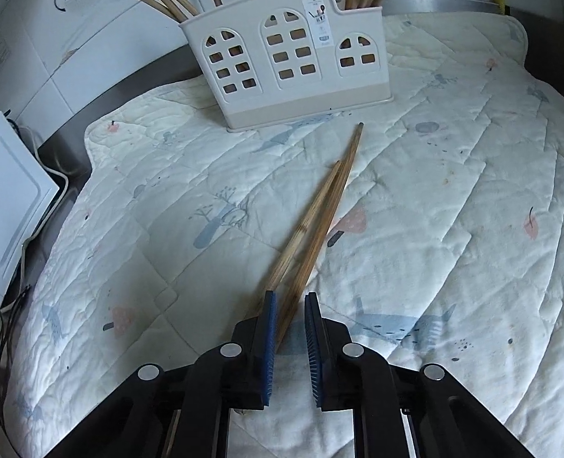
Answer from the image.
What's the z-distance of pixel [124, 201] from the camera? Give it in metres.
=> 0.274 metres, roughly.
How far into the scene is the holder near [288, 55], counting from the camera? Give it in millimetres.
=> That's 215 millimetres.
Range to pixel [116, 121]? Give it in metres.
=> I'd say 0.362 metres.
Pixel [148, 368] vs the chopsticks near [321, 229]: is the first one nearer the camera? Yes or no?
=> yes
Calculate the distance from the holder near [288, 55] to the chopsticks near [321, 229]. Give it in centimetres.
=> That's roughly 17.4 centimetres.
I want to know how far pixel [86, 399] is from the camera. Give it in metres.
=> 0.128 metres or so.
